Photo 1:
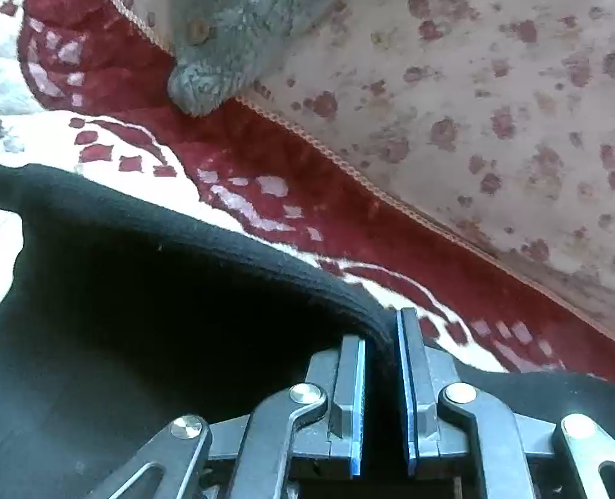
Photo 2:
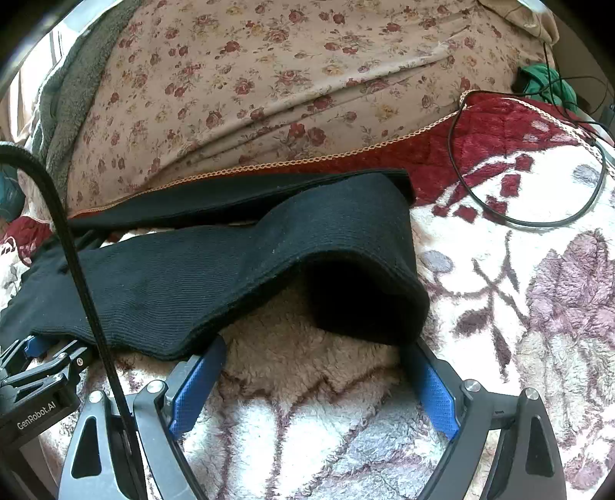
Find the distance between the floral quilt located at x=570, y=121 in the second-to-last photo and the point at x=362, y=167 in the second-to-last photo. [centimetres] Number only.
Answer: 22.6
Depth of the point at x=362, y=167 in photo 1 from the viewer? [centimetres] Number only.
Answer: 35.7
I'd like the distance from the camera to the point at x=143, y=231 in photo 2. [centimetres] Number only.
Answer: 19.9
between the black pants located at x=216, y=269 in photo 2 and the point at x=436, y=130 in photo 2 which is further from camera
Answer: point at x=436, y=130 in photo 2
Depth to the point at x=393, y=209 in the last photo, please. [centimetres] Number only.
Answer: 11.0
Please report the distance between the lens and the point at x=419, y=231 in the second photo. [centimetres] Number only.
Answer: 17.4
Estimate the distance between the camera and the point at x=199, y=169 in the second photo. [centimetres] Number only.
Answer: 29.0
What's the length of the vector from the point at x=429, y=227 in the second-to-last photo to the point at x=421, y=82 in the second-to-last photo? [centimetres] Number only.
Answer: 14.2
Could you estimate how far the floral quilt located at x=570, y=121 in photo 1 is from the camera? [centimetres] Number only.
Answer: 31.0
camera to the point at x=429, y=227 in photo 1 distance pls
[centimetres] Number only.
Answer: 36.4
